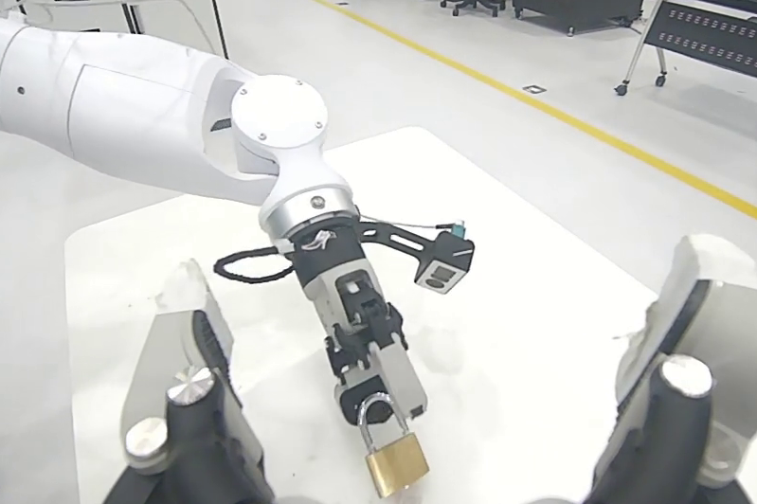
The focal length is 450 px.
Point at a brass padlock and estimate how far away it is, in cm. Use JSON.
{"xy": [400, 464], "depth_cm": 32.2}
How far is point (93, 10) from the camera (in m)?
1.908
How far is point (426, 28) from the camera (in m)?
4.233
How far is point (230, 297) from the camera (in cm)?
53.1
